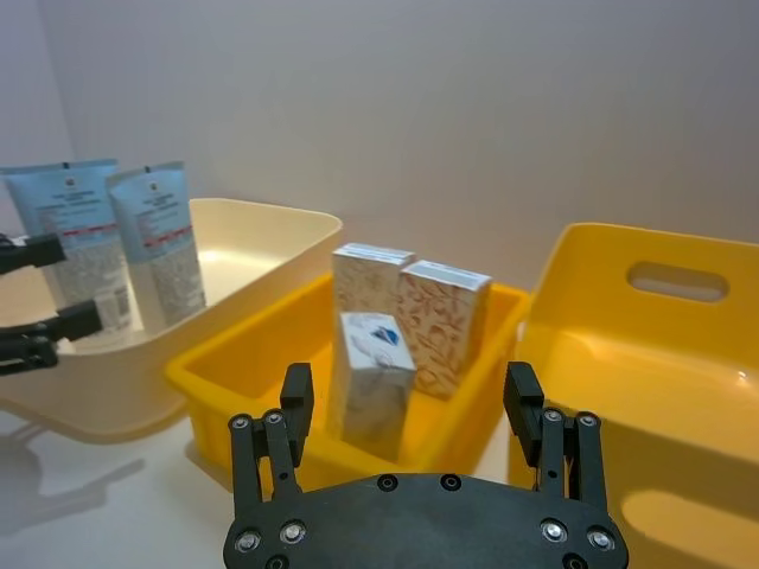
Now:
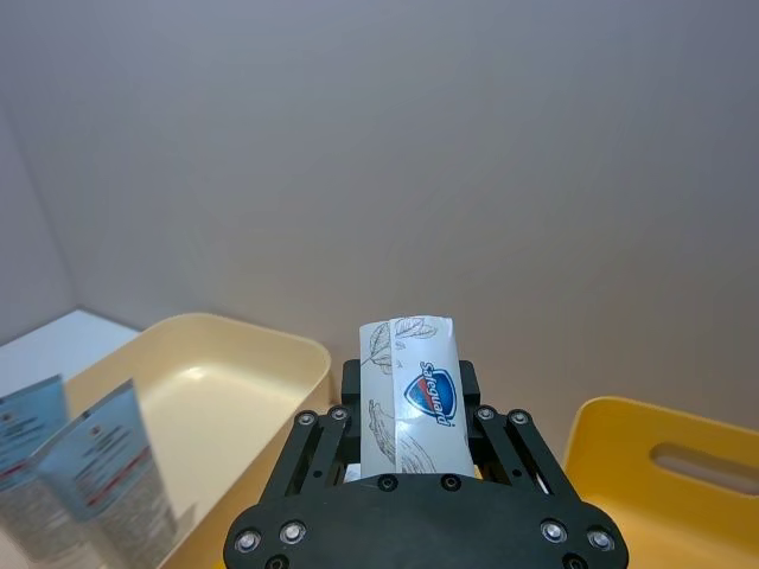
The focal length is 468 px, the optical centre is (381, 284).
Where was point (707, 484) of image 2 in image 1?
[672, 298]
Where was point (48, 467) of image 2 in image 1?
[117, 194]
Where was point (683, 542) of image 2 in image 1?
[652, 356]
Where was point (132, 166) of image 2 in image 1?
[165, 55]
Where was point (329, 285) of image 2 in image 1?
[344, 151]
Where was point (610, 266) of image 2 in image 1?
[593, 93]
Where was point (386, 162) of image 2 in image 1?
[406, 20]
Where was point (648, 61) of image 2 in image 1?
out of view
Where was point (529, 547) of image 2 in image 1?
on the gripper
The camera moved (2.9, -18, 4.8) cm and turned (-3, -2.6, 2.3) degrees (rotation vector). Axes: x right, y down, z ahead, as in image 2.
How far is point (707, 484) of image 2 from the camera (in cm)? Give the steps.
In image 1: (672, 298)
Lens distortion: small
Without the rotation = (672, 298) rotated by (3, 2.6, -2.3) degrees = (702, 261)
Parallax in y = 261 − 484 = -223 px
Pixels from centre = 261 − 284 = -23 px
Depth = (focal length × move down − pixels from centre × move ahead) / parallax = (468 × (-18) − (-23) × 4.8) / (-223) = (-8424 − (-110.4)) / (-223) = -8313.6 / (-223) = 37.3 cm
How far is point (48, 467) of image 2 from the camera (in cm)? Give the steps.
In image 1: (117, 194)
Lens distortion: small
Without the rotation = (117, 194) rotated by (3, 2.6, -2.3) degrees = (138, 181)
Parallax in y = 181 − 467 = -286 px
Pixels from centre = 181 − 284 = -103 px
Depth = (focal length × move down − pixels from centre × move ahead) / parallax = (468 × (-18) − (-103) × 4.8) / (-286) = (-8424 − (-494.4)) / (-286) = -7929.6 / (-286) = 27.7 cm
